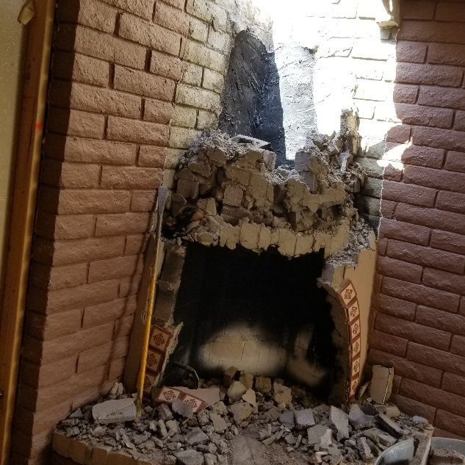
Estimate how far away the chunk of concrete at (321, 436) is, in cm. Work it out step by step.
Endpoints: (307, 436), (332, 436)
Real span ≈ 14.5 cm
Span in pixels = 332 − 307 = 25 px
Focal length ≈ 540 px
Depth = focal length × real span / span in pixels = 540 × 14.5 / 25 = 313.2 cm
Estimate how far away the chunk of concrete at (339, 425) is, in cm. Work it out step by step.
Endpoints: (335, 407), (342, 439)
Real span ≈ 20.1 cm
Span in pixels = √((342 − 335)² + (439 − 407)²) = 33 px
Depth = focal length × real span / span in pixels = 540 × 20.1 / 33 = 328.9 cm
